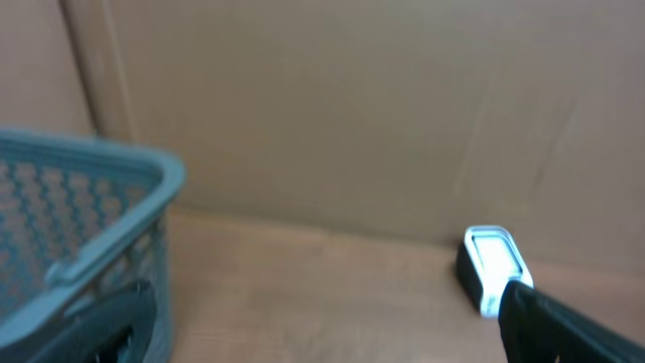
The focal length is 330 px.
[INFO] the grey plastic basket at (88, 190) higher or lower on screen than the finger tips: higher
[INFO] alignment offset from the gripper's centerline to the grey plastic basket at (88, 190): 0.26 m left; 0.10 m down
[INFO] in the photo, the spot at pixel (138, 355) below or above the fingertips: below
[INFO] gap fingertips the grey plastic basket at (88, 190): 0.38 m
